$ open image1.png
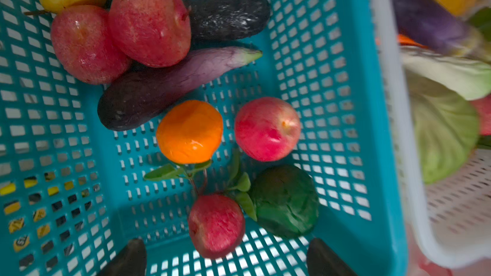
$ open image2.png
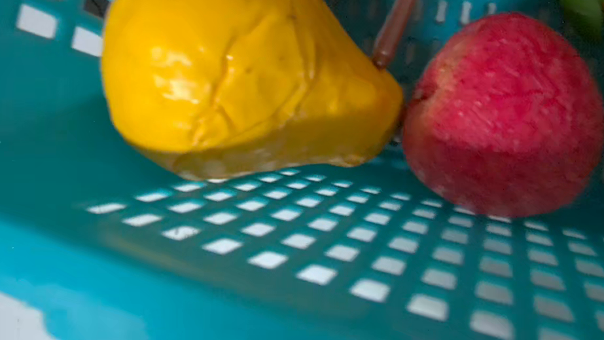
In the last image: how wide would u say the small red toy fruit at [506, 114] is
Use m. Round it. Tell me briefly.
I'd put it at 0.05 m.
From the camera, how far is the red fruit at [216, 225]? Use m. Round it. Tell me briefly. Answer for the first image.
I'd say 0.17 m.
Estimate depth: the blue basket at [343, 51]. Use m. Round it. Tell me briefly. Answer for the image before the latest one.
Roughly 0.15 m.
